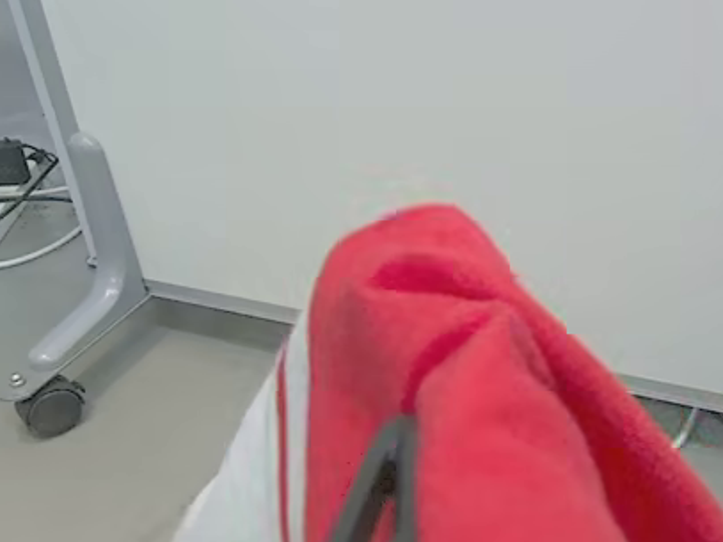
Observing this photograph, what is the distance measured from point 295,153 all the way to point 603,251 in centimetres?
29.0

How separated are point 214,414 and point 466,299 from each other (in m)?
0.83

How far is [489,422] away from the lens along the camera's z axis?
7.9 centimetres

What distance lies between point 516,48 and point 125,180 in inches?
17.63

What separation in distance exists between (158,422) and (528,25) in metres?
0.53

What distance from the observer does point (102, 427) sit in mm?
903

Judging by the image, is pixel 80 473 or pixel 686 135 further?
pixel 80 473

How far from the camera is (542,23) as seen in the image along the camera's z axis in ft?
2.13

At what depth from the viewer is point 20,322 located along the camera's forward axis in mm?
1095

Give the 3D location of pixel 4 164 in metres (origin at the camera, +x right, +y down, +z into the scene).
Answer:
(-0.531, -0.154, 1.385)

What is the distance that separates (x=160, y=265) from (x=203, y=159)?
0.530 ft

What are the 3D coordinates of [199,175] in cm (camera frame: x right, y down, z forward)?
(-15.5, -8.9, 87.9)

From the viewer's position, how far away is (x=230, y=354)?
988 mm

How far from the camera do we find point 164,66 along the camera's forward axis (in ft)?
2.72

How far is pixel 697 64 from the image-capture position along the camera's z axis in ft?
2.01

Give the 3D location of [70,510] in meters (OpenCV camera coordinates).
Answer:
(-0.270, 0.222, 0.805)

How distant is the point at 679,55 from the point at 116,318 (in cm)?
62.8

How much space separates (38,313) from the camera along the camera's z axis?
1.11 meters

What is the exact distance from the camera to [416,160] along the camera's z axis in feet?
2.49
